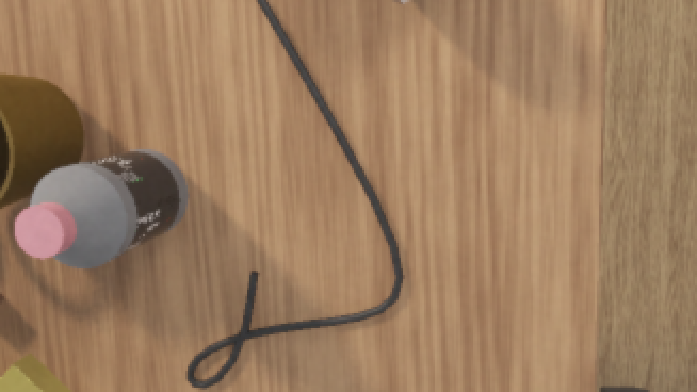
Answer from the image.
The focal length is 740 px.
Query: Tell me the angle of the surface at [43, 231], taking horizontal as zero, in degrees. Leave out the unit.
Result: 0
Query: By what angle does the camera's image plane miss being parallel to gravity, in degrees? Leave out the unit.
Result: 74
